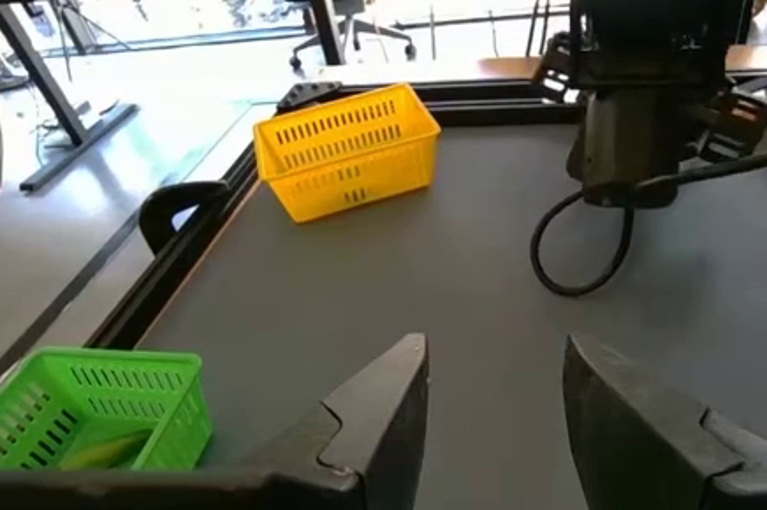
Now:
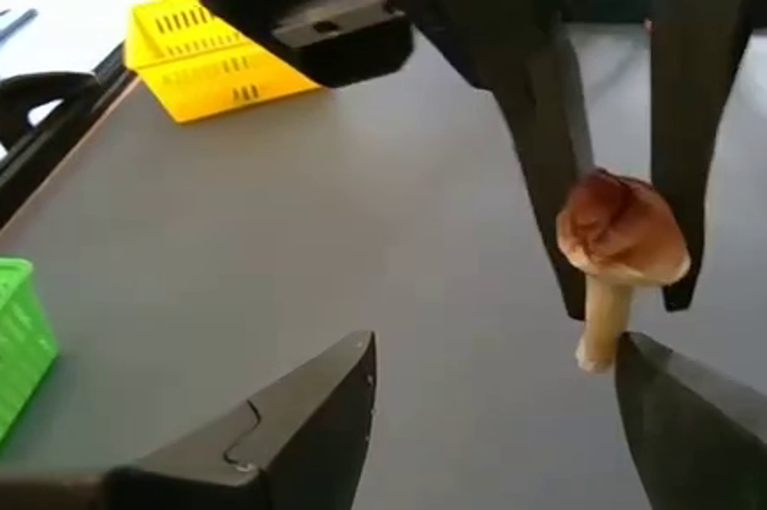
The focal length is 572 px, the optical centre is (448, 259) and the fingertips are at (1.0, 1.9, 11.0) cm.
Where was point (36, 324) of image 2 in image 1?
[200, 408]
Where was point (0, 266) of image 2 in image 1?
[177, 361]
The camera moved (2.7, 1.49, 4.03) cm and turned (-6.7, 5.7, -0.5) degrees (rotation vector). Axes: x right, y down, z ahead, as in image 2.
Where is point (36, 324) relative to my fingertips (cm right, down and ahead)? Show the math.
In image 1: (200, 408)
Lens distortion: small
Corrected for the turn = (200, 408) rotated by (6.7, -5.7, 0.5) degrees = (135, 341)
Disparity in x = 135 − 36 = 99 px
Pixels from centre = 135 − 448 = -313 px
Depth = (focal length × move right − pixels from centre × move ahead) ÷ disparity = (572 × 2.7 − (-313) × 4.03) ÷ 99 = (1544.4 − (-1261.39)) ÷ 99 = 2805.79 ÷ 99 = 28.3 cm
Right of the camera ≈ -20.7 cm
Down from the camera ≈ 3.3 cm
Offset = (right, down, depth) − fingertips = (-20.7, 3.3, 28.3) − (1.0, 1.9, 11.0) = (-21.7, 1.4, 17.3) cm
Would closing now pinch that exact spot? no
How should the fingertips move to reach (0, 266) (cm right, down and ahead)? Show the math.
In image 1: (177, 361)
Lens distortion: small
Corrected for the turn = (177, 361) rotated by (6.7, -5.7, 0.5) degrees = (107, 294)
Disparity in x = 107 − 0 = 107 px
Pixels from centre = 107 − 448 = -341 px
Depth = (focal length × move right − pixels from centre × move ahead) ÷ disparity = (572 × 2.7 − (-341) × 4.03) ÷ 107 = (1544.4 − (-1374.23)) ÷ 107 = 2918.63 ÷ 107 = 27.3 cm
Right of the camera ≈ -21.7 cm
Down from the camera ≈ 0.3 cm
Offset = (right, down, depth) − fingertips = (-21.7, 0.3, 27.3) − (1.0, 1.9, 11.0) = (-22.7, -1.6, 16.3) cm
Would closing now pinch that exact spot? no
